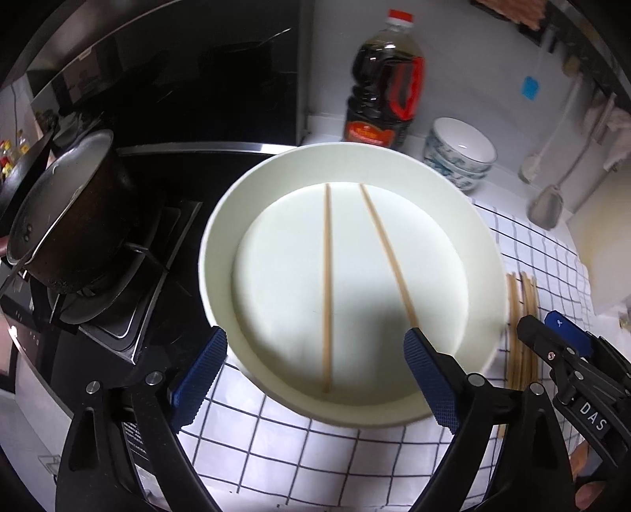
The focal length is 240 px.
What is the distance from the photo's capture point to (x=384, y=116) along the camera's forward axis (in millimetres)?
275

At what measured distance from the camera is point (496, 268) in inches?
7.92

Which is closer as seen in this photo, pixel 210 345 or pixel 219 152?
pixel 210 345

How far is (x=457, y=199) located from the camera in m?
0.24

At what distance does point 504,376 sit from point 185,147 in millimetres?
631

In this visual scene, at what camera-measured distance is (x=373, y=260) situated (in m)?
0.25

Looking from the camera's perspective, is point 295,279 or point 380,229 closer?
point 295,279

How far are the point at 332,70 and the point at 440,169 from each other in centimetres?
24.0

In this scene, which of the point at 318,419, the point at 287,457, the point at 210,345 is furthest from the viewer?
the point at 287,457

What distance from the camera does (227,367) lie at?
0.659ft

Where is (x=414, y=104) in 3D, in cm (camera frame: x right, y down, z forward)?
(13.0, -21.0, 25.0)

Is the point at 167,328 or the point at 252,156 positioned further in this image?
the point at 252,156

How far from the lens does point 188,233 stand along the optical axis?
0.28 m

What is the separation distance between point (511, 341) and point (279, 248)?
325 millimetres

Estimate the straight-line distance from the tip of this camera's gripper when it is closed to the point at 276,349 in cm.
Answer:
8.9

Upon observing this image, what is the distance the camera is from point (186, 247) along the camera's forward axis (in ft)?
0.90

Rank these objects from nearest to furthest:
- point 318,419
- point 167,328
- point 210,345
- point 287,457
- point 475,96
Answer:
1. point 210,345
2. point 318,419
3. point 287,457
4. point 167,328
5. point 475,96

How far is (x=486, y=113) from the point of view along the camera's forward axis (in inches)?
11.35

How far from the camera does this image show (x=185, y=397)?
6.5cm

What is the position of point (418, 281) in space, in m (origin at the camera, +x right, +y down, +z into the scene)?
(0.110, 0.019, 0.244)

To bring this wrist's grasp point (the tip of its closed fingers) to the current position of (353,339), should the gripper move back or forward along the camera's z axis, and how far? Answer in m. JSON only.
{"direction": "forward", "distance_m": 0.080}

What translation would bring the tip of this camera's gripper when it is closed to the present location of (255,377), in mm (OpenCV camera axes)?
(-38, 37, 7)

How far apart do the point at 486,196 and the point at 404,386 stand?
15.48 inches

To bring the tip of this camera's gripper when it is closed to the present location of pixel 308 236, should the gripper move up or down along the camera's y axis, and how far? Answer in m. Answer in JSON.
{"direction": "up", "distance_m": 0.064}

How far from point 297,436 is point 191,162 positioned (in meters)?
0.43

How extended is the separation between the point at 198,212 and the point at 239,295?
157 mm

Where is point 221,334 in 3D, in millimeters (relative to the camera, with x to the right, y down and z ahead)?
(-43, 32, 100)
